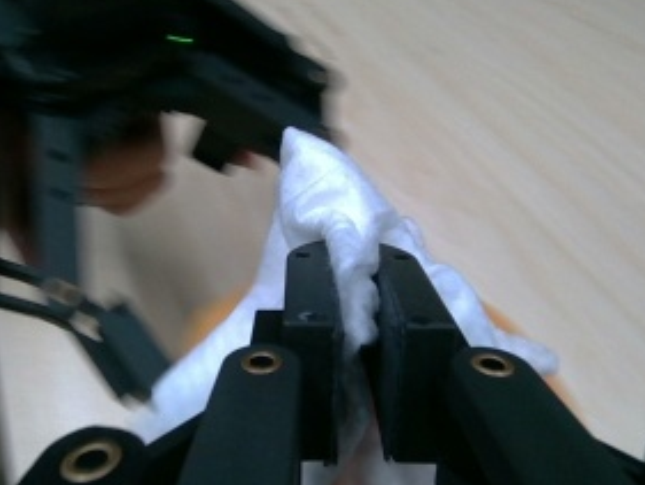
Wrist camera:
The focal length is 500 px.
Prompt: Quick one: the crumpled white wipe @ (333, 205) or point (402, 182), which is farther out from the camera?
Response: Point (402, 182), it's more distant.

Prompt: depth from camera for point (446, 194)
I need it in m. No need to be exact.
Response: Approximately 0.30 m.

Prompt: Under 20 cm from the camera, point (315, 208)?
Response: Yep.

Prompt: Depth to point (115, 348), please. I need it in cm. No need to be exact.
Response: Maybe 11 cm.

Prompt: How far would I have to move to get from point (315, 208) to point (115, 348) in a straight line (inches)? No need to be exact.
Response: Roughly 2 in.

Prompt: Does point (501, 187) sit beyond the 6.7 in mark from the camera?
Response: Yep.

